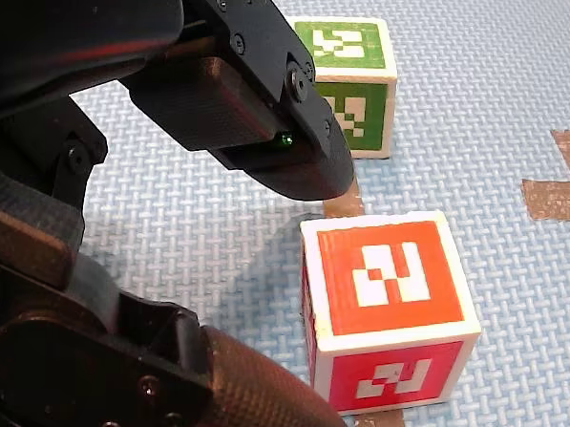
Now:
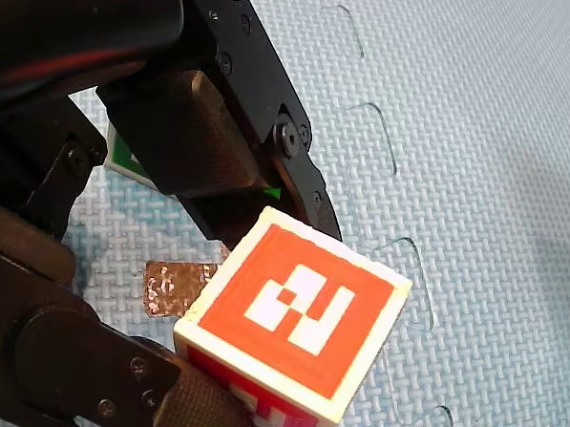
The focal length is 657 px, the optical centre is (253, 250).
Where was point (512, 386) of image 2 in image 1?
out of view
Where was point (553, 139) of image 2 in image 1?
out of view
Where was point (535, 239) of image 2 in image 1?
out of view
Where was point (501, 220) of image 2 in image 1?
out of view
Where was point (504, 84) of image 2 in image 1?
out of view
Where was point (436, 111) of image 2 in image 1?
out of view
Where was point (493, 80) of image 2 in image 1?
out of view
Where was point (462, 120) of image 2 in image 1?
out of view
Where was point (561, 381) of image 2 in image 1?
out of view
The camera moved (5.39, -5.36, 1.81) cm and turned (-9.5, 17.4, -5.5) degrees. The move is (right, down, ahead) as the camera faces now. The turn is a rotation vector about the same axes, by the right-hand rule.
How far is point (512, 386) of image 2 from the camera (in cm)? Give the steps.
In image 1: out of view, so can't triangulate
Depth by eye ~ 20.3 cm
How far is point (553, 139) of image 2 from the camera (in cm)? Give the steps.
In image 1: out of view, so can't triangulate
Depth by eye ~ 26.3 cm
